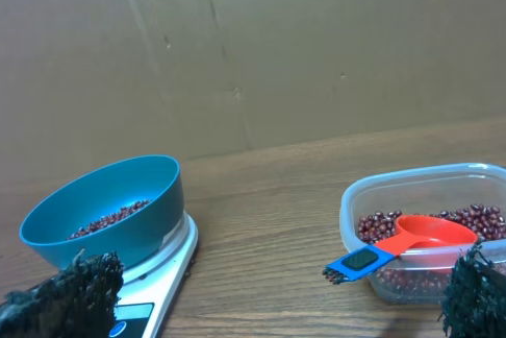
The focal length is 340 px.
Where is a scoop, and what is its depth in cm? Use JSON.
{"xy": [423, 232], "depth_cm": 28.2}
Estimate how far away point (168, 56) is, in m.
0.60
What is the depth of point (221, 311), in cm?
32.4
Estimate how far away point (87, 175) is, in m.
0.43
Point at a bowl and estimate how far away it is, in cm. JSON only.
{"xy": [141, 177], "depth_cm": 44.5}
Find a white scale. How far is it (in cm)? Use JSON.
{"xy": [152, 280], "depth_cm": 34.8}
